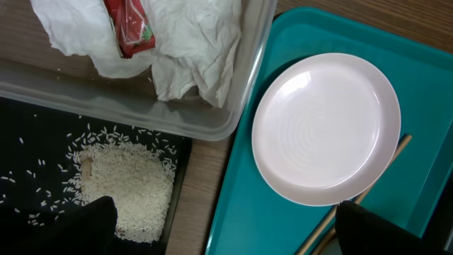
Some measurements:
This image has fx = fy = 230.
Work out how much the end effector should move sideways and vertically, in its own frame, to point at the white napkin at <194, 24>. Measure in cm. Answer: 3.2 cm left, then 6.4 cm up
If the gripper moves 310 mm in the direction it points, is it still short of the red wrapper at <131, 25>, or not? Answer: No
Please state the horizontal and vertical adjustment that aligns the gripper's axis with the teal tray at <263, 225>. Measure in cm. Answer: 5.0 cm right, then 18.5 cm down
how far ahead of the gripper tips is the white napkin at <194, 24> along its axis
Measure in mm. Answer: 177 mm
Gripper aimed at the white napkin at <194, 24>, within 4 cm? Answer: No
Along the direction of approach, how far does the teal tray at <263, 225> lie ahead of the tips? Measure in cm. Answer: 15.2 cm
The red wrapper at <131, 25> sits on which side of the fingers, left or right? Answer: Left
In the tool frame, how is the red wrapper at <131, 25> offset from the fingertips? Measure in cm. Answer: 9.0 cm left, then 6.4 cm up, then 16.4 cm forward
